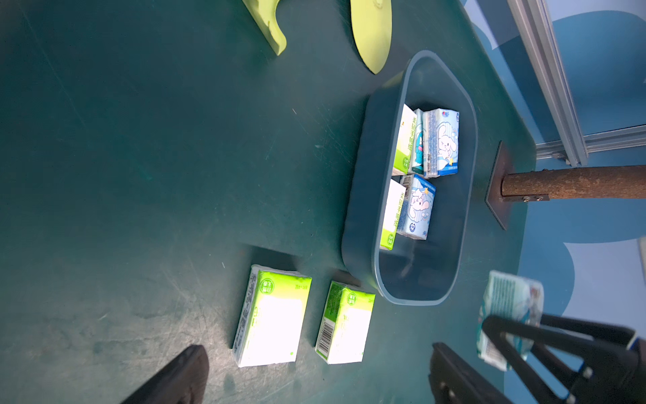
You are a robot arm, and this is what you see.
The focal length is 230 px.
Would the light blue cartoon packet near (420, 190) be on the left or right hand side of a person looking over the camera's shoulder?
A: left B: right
B
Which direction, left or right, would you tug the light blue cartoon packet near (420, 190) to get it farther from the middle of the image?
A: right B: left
A
